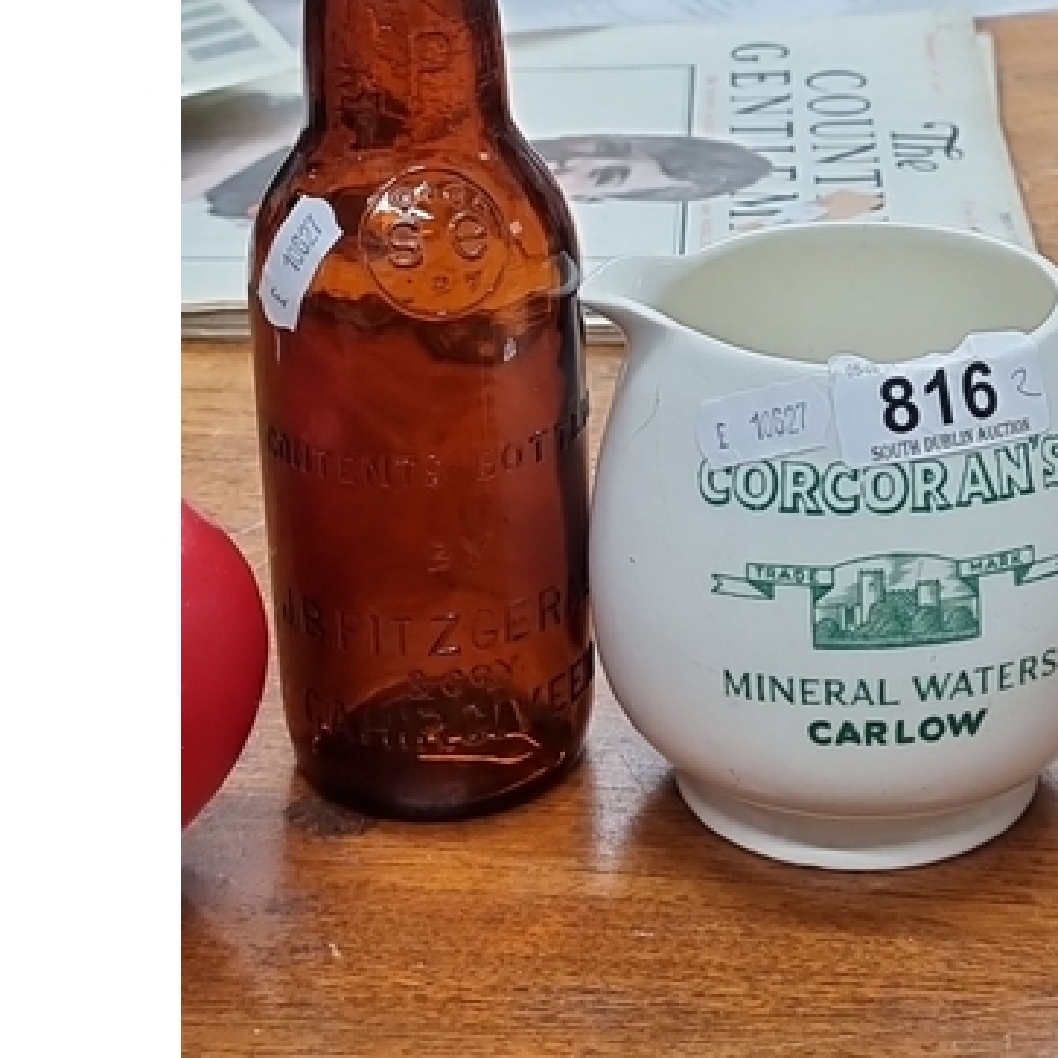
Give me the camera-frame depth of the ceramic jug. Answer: About 0.652 metres from the camera.
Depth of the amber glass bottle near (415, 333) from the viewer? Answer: Its depth is about 0.695 metres.
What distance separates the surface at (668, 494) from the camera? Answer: That's 0.667 metres.
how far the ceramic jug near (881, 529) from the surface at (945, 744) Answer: The distance is about 0.043 metres.
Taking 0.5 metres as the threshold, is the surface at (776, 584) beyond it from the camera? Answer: yes
